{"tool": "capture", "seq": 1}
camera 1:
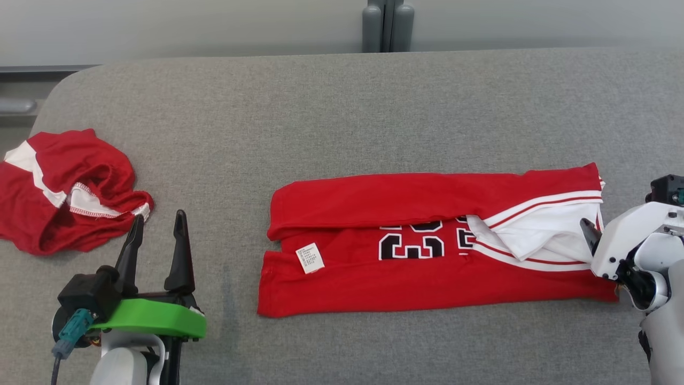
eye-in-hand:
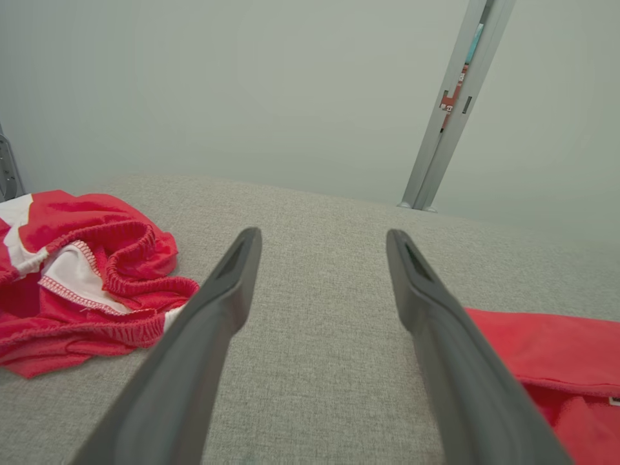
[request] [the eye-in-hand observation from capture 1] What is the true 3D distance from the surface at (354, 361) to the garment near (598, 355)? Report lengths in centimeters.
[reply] about 18.3 cm
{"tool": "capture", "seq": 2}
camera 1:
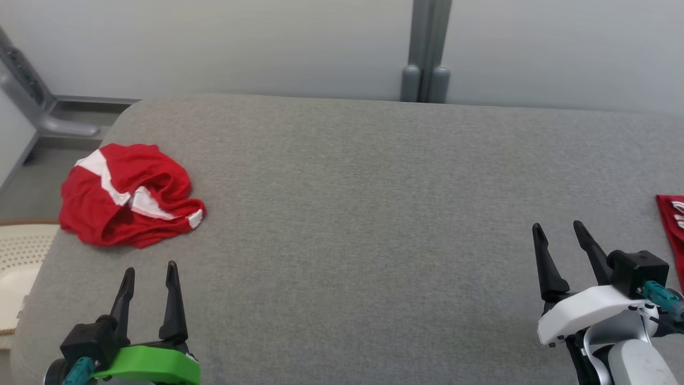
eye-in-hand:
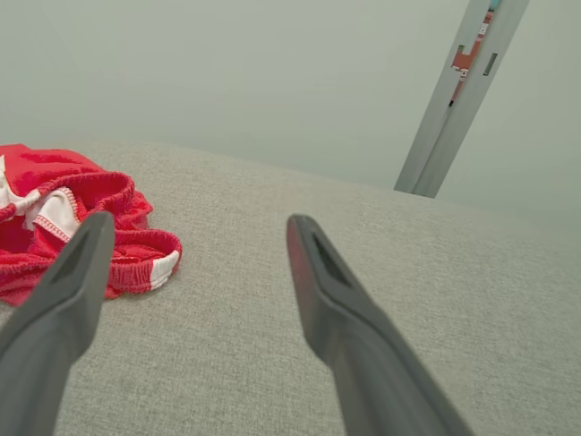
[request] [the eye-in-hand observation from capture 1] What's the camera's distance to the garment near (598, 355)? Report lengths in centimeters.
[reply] about 22.6 cm
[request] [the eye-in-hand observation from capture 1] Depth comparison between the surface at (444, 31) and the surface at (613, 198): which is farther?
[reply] the surface at (613, 198)
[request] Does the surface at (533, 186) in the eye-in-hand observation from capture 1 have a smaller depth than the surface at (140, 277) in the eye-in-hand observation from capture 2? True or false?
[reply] false
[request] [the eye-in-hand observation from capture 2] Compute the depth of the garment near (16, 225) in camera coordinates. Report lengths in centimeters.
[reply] about 26.2 cm
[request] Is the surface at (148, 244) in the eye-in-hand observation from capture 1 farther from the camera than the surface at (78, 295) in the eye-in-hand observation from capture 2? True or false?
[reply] true
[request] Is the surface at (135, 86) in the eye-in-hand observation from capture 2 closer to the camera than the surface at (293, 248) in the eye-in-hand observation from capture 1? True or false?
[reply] false
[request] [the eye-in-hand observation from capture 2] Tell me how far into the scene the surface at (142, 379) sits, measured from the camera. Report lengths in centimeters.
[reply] about 22.3 cm
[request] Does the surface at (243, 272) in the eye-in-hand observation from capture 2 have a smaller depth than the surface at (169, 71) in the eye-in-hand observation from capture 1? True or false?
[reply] true
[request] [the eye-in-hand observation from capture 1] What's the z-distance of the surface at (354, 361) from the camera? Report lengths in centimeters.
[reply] about 21.8 cm
